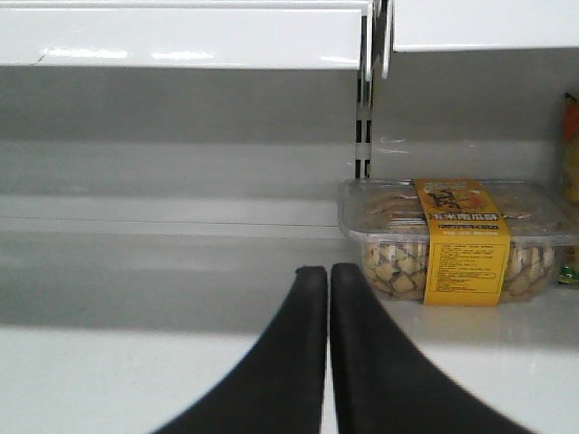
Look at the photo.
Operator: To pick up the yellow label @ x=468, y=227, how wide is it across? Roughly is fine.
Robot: 3 inches
